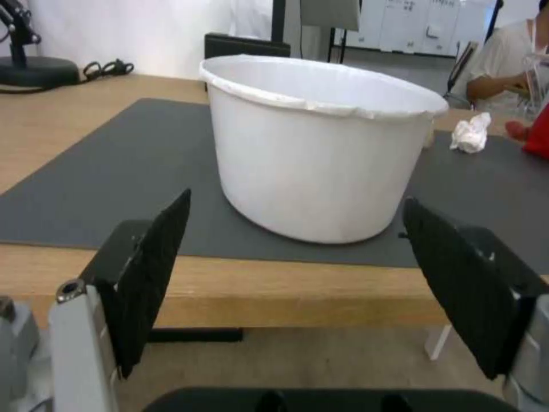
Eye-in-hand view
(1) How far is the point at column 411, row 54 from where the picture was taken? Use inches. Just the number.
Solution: 109.1
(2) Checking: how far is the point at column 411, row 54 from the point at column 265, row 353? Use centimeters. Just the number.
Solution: 269.4
